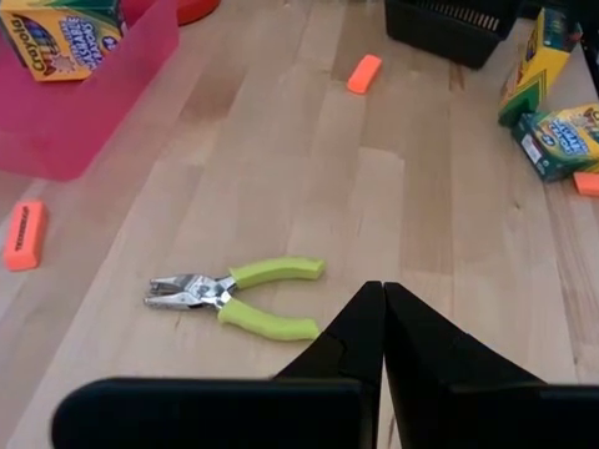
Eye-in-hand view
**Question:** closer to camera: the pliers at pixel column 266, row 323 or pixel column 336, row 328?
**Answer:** Pixel column 336, row 328

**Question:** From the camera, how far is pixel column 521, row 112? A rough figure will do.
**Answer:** 0.41 metres

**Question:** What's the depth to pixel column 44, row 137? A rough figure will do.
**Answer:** 0.34 metres

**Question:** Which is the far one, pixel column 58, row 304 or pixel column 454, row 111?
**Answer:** Pixel column 454, row 111

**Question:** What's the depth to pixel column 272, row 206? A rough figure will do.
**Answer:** 0.37 metres

